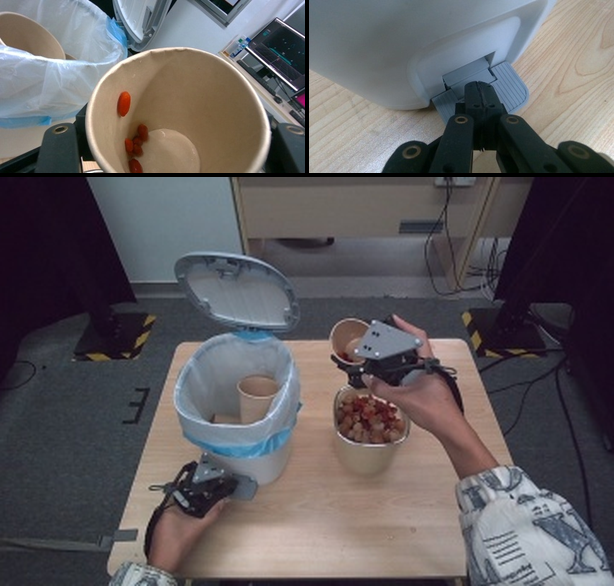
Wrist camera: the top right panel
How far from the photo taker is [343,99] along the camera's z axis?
0.415ft

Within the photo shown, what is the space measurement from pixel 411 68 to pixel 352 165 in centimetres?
9.2

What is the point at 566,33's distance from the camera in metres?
0.155

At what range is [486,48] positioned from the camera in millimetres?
94

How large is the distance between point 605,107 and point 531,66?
6.4cm

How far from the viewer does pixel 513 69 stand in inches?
4.88

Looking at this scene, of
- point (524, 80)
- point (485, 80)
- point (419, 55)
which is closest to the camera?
point (419, 55)

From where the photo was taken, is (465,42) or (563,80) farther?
(563,80)

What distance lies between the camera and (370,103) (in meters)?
0.125

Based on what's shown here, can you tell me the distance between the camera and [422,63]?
2.82 inches

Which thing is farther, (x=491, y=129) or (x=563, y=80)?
(x=563, y=80)

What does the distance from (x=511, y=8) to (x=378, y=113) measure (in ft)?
0.381

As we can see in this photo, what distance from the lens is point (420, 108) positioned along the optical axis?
123 mm

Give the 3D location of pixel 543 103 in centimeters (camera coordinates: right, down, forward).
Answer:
(6.6, 1.4, 12.4)

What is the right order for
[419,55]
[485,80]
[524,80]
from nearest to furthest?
[419,55] < [485,80] < [524,80]

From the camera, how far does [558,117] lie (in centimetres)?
12.0

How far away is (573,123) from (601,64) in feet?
0.220

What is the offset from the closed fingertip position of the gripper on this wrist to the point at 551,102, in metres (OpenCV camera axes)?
(0.063, 0.005, 0.012)

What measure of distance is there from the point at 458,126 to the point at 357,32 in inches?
1.92

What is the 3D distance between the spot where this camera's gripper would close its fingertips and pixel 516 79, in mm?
36

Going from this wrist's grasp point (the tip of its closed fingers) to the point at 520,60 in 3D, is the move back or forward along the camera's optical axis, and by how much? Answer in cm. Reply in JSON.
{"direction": "forward", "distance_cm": 2.8}

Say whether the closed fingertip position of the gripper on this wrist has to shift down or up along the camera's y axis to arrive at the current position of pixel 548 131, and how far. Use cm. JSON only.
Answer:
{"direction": "down", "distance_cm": 2.6}

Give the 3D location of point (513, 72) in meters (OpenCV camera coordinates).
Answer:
(0.041, -0.011, 0.123)

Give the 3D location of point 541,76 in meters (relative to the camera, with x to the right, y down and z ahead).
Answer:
(0.069, -0.009, 0.135)

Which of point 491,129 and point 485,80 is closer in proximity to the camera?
point 491,129

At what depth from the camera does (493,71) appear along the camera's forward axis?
0.117 m

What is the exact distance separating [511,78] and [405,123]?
0.289 ft
